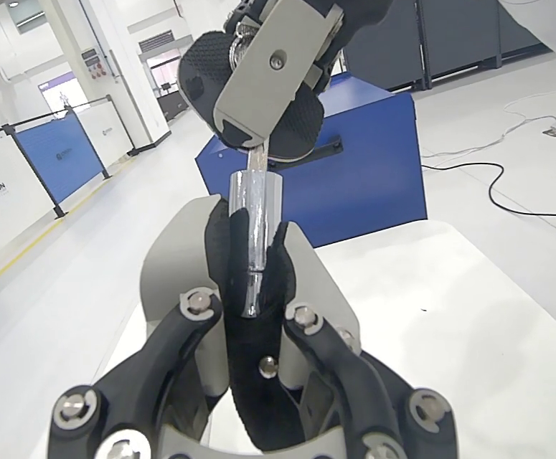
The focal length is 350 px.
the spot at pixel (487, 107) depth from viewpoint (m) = 2.80
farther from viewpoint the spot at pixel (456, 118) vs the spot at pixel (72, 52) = spot at pixel (72, 52)
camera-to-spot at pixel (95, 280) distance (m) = 2.22
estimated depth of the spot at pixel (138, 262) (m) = 2.27
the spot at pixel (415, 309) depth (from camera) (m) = 0.46
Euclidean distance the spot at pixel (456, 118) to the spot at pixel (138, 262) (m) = 2.66
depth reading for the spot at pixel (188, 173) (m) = 3.85
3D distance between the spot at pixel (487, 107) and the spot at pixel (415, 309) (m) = 2.98
